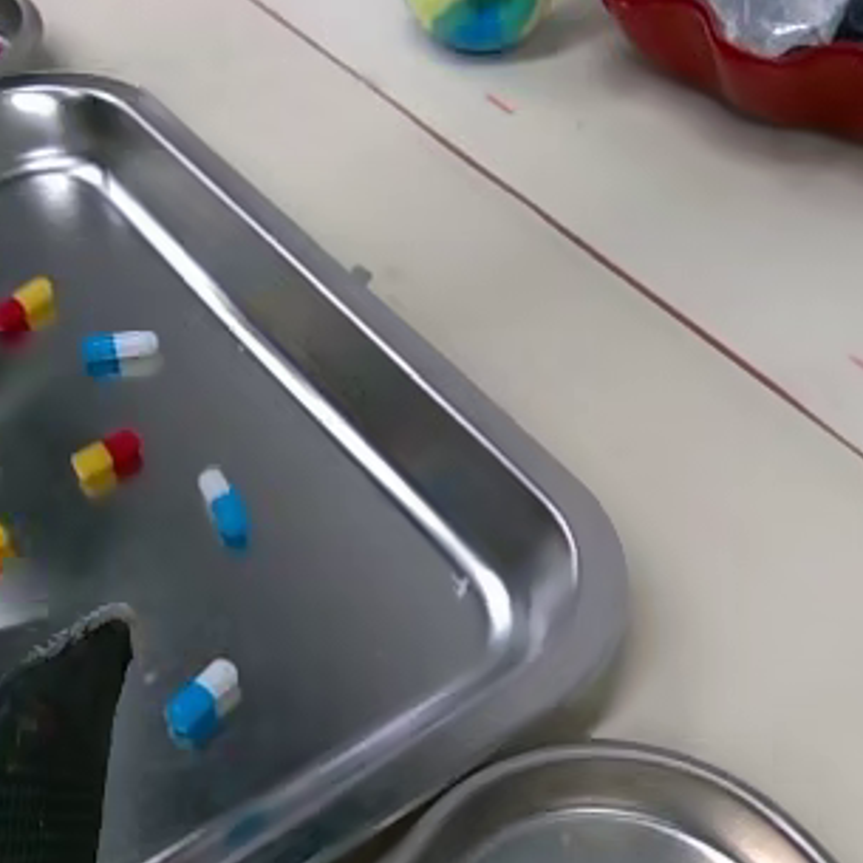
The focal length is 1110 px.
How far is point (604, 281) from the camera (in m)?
0.354
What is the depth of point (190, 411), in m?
0.316
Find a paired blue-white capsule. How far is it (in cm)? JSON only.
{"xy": [205, 700], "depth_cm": 25.0}
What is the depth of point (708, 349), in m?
0.336
